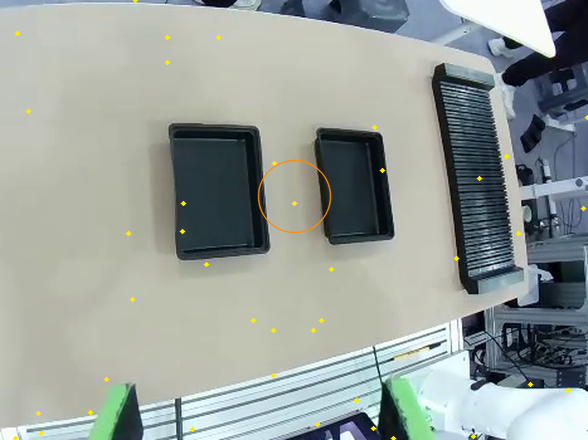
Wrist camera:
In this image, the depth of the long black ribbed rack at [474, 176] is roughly 916mm.
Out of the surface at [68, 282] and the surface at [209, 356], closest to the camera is the surface at [68, 282].
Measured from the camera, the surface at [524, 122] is 2728mm away.
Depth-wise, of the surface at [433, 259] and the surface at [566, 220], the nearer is the surface at [433, 259].
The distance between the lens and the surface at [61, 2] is 1337mm.
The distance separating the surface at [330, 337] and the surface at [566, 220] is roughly 2822mm.
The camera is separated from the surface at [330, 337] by 729mm.
